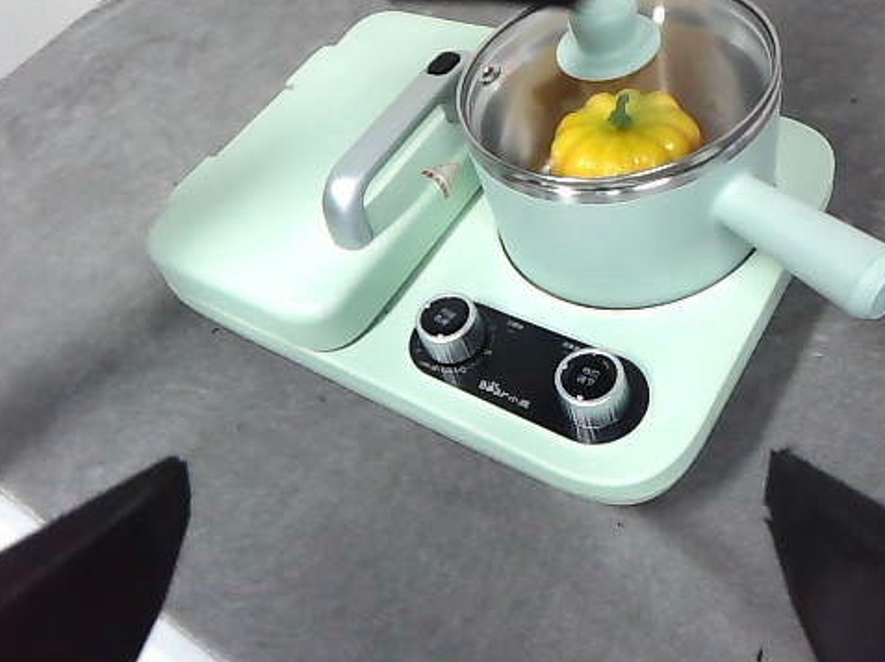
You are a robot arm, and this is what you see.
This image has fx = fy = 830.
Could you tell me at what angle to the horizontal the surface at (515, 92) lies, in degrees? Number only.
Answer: 60
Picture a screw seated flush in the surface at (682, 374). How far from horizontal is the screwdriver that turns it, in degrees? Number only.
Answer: 89
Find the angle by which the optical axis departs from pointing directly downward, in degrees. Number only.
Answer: 40
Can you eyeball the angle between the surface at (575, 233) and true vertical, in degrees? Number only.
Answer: 0
